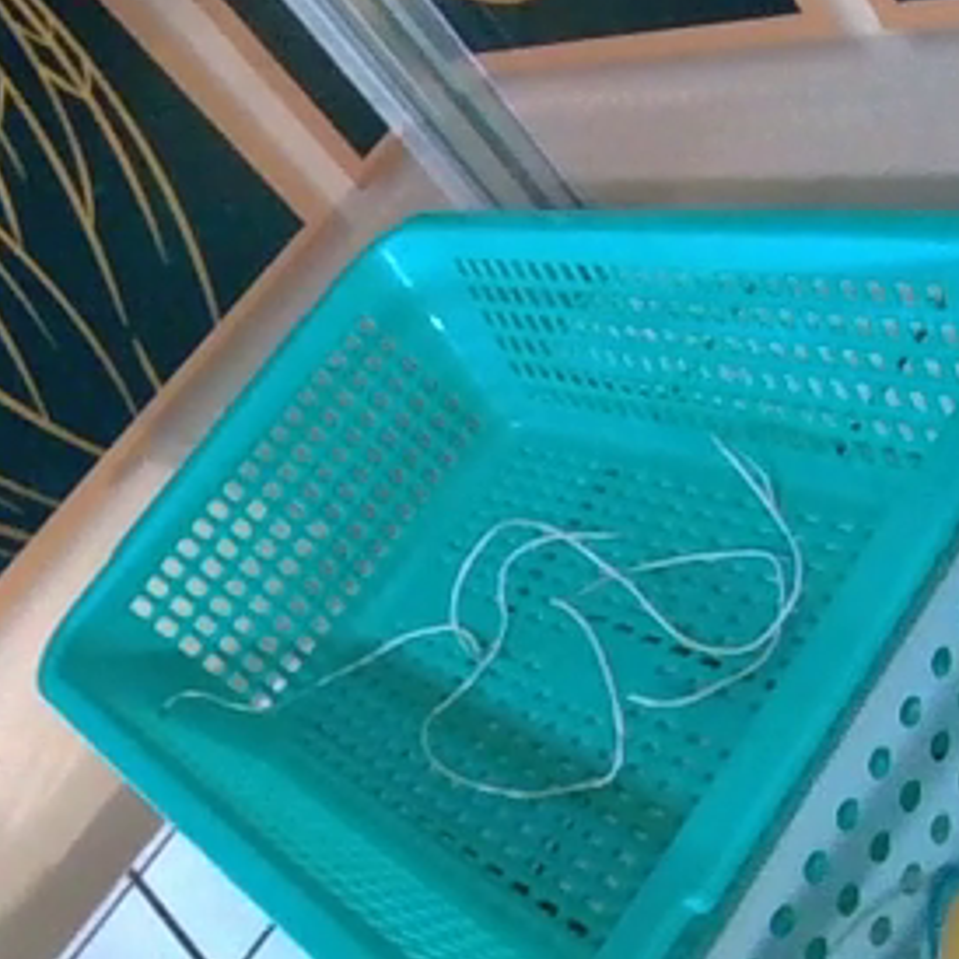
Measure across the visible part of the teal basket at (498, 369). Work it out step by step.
Real size ≈ 25.9 cm
Edges: (276, 920), (788, 218)
Size in pixels = √((788 − 276)² + (920 − 218)²) = 869 px
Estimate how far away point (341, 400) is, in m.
0.617
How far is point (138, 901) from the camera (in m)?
0.603
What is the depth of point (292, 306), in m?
0.698
